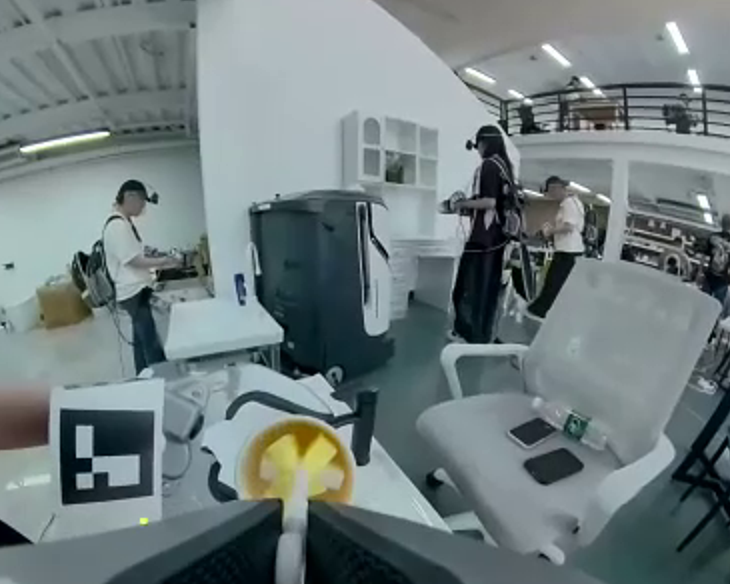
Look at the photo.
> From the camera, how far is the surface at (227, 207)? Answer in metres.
1.67 metres.
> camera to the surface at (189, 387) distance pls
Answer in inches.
6 inches.
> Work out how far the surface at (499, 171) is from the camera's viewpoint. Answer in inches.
80 inches.
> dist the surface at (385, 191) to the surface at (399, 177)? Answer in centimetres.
24 centimetres.
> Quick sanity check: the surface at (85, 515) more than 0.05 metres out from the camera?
Yep.
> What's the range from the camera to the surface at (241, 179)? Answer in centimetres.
168 centimetres.
